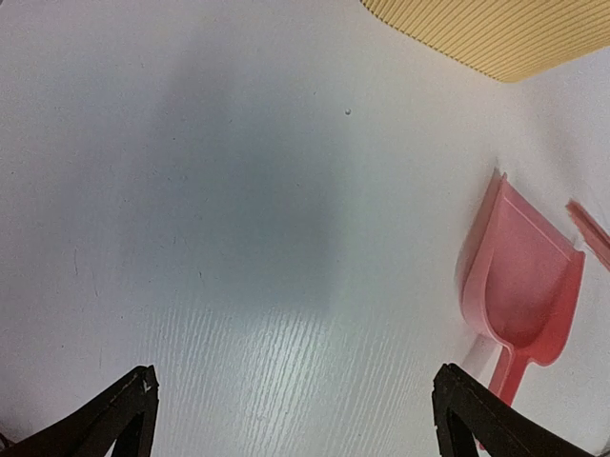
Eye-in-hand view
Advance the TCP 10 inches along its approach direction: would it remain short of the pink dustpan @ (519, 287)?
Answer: No
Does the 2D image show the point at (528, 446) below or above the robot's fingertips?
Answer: Below
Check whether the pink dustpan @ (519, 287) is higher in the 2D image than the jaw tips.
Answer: Yes
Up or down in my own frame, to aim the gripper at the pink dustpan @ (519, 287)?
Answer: Down
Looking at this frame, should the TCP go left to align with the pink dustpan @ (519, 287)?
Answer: No
